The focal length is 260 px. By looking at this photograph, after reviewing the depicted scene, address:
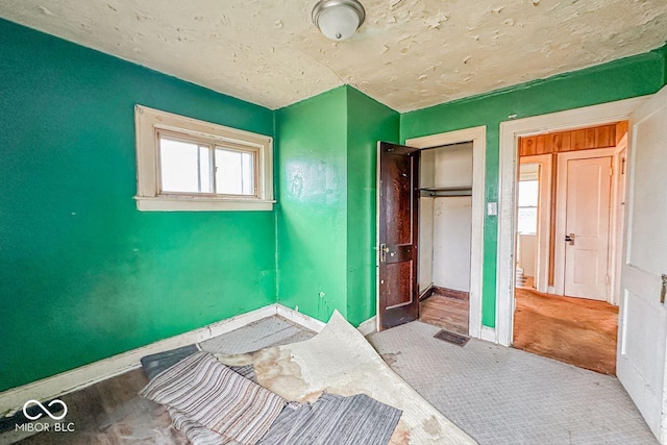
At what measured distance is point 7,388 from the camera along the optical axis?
5.38ft

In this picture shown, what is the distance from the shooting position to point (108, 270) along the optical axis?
201 cm

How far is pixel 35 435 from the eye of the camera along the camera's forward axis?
1.48 m

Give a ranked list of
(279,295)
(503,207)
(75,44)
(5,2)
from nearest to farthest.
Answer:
(5,2) → (75,44) → (503,207) → (279,295)

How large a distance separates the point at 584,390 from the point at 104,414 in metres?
3.22

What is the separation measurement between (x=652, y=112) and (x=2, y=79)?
4.05 metres

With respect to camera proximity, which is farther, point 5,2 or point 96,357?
point 96,357

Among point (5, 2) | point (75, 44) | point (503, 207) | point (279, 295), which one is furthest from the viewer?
point (279, 295)

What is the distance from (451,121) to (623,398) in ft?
8.47

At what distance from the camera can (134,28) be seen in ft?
5.56

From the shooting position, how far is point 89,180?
191 centimetres

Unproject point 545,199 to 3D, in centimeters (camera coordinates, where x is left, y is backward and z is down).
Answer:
(-323, -397, -35)

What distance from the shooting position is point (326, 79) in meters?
2.37

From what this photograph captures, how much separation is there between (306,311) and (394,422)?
1515 millimetres

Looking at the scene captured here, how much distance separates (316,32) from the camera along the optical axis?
1.71m

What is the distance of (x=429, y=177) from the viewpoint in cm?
390

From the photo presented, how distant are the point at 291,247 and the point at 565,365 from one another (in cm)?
271

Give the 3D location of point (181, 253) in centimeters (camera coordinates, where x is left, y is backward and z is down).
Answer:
(140, -242, 29)

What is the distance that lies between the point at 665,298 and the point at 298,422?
219 cm

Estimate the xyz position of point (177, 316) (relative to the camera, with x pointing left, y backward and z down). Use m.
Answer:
(1.43, -2.39, 0.86)

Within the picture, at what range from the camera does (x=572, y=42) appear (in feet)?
5.83

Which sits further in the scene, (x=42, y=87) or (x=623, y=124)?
(x=623, y=124)

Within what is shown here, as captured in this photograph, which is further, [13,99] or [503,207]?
[503,207]
